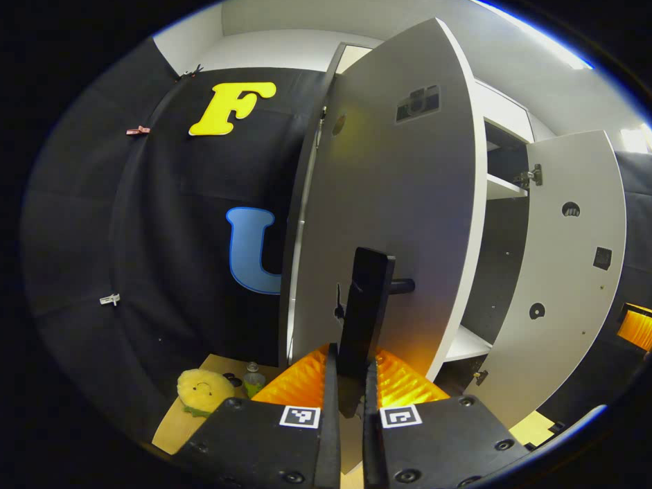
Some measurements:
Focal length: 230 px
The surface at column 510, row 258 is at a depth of 4.4 in.
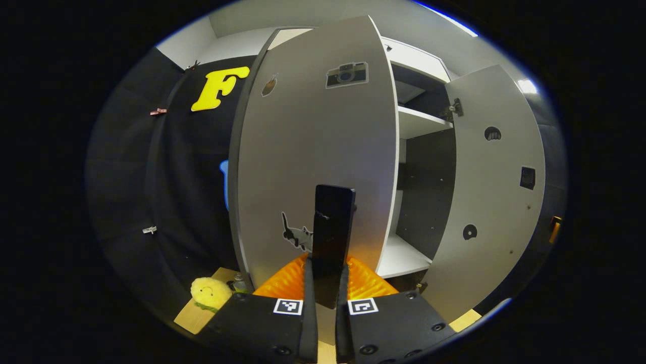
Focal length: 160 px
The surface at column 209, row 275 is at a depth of 6.5 in.
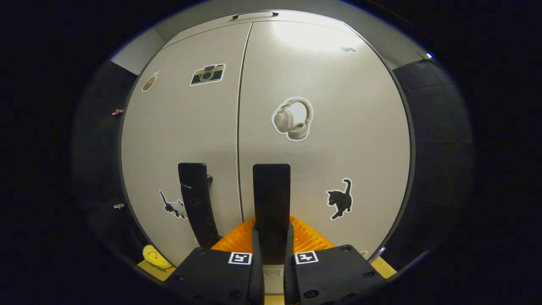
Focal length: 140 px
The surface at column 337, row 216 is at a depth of 5.5 in.
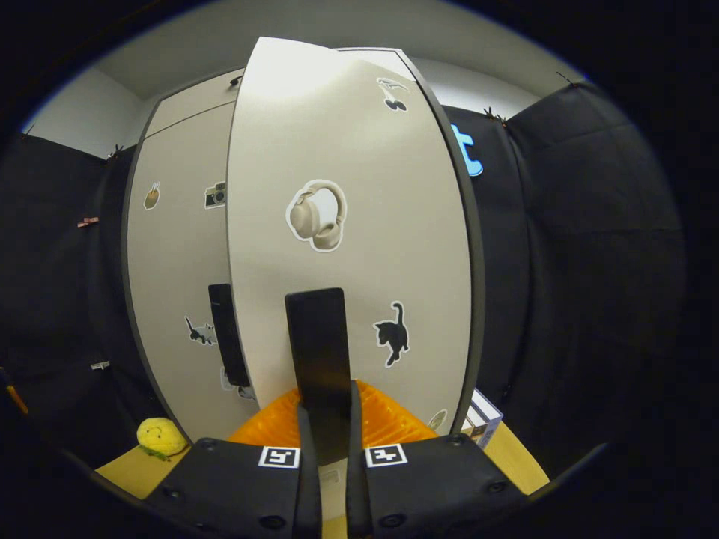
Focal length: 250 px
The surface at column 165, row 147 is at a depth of 7.7 in.
